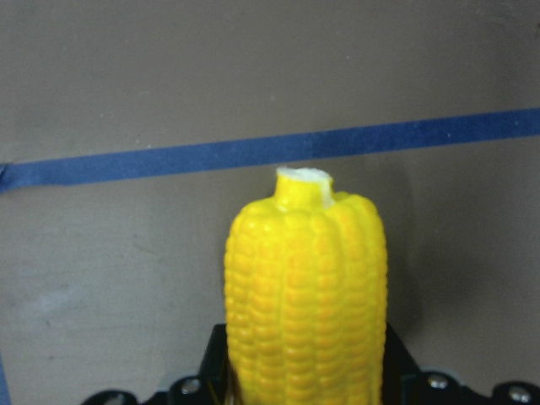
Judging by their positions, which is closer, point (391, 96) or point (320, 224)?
point (320, 224)

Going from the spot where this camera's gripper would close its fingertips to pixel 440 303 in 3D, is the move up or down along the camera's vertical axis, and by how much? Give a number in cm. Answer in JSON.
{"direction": "up", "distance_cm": 1.8}

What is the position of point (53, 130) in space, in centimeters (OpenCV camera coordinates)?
(-7.9, -2.7, 14.3)

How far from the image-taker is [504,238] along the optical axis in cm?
15.1

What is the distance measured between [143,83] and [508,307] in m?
0.16

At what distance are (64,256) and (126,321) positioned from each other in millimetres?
35

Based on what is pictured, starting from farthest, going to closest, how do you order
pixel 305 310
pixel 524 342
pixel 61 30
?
pixel 524 342
pixel 61 30
pixel 305 310

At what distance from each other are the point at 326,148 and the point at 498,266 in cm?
8.2

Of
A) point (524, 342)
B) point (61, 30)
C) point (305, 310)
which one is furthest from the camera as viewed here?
point (524, 342)

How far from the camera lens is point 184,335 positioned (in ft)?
0.51

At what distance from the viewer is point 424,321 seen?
0.512 feet

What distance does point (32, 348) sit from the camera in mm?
157

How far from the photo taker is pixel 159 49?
139 mm

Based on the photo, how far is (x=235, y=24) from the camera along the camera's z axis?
5.41 inches

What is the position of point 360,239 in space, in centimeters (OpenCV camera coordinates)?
(2.5, 1.0, 11.0)

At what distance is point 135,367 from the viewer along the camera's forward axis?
0.16 m

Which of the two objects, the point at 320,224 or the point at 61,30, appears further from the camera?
the point at 61,30

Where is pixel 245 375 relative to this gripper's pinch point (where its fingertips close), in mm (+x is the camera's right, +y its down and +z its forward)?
(-20, -6, -42)

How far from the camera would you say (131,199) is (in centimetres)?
14.7

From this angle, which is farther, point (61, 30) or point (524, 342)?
point (524, 342)

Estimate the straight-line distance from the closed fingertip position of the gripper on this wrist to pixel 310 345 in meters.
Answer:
0.06

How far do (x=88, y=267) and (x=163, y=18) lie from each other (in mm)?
97

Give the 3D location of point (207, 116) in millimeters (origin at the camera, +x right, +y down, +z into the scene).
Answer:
(-23, -32, 143)

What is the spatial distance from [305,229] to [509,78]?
99 millimetres

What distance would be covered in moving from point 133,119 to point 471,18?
4.95 inches

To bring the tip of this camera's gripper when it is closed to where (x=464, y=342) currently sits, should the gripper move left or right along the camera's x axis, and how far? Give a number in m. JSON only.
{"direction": "right", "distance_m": 0.066}

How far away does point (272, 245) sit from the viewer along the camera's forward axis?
107mm
